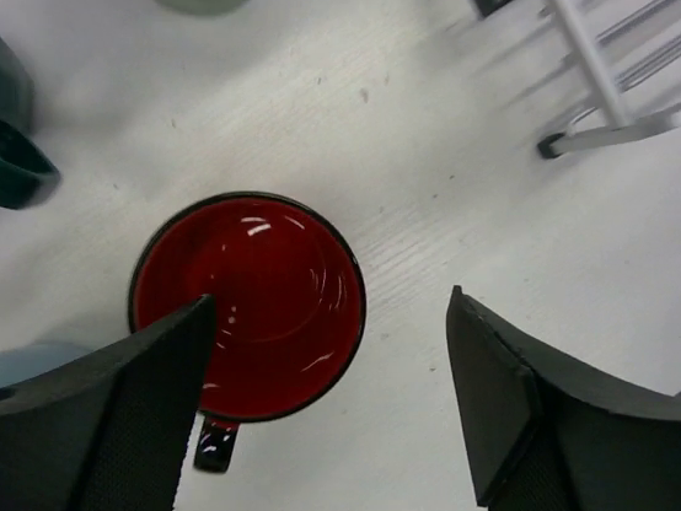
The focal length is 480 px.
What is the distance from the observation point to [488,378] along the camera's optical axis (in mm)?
105

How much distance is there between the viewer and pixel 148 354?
0.10 m

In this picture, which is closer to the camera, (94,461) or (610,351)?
(94,461)

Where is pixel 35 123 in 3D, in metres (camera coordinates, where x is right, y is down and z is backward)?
(-0.156, -0.067, -0.247)

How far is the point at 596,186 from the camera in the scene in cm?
28.6

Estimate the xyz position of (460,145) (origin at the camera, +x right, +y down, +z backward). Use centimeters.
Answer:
(6.9, -6.3, -27.3)

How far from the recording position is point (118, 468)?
8.8 cm

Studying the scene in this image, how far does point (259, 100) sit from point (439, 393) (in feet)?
0.65

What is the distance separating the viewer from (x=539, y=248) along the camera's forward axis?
0.938 feet

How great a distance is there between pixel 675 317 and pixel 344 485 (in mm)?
237

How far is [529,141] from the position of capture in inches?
10.92

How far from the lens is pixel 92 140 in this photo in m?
0.25

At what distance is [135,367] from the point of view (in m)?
0.09

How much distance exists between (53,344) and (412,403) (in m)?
0.20

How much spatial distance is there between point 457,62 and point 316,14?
0.272 ft

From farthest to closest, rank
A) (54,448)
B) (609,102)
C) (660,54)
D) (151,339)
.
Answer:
1. (660,54)
2. (609,102)
3. (151,339)
4. (54,448)

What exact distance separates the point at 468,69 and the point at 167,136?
0.17 metres

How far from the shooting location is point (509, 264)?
0.934ft

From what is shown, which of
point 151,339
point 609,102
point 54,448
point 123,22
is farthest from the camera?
point 123,22

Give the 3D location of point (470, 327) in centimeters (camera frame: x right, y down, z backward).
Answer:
(3.3, 1.8, -12.0)

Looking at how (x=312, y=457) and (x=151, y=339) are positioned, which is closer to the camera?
(x=151, y=339)

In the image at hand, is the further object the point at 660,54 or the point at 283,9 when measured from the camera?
the point at 660,54

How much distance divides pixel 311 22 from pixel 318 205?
0.10 meters
